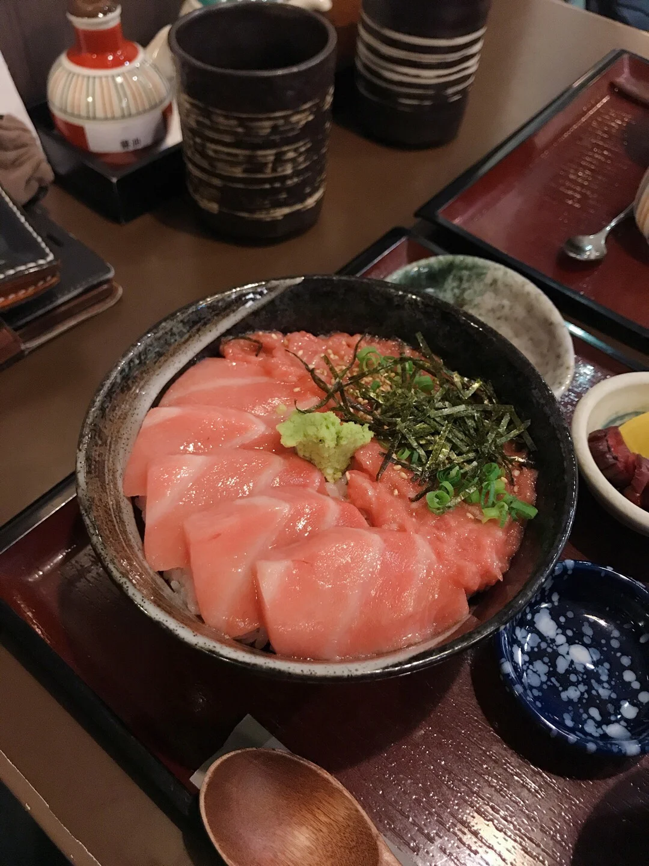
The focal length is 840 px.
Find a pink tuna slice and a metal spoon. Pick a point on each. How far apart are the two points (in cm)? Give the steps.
Pink tuna slice: pixel (355, 593), depth ~ 25.4 cm
Metal spoon: pixel (594, 241), depth ~ 43.3 cm
Offset across the image ~ 19.6 cm
Depth offset = 43.3 - 25.4 = 17.9 cm
Distance = sqrt(offset across the image**2 + depth offset**2) = sqrt(19.6**2 + 17.9**2) = 26.5 cm
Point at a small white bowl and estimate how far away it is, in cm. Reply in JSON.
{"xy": [499, 307], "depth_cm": 38.2}
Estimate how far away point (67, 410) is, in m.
0.35
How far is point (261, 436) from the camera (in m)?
0.30
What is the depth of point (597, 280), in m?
0.43
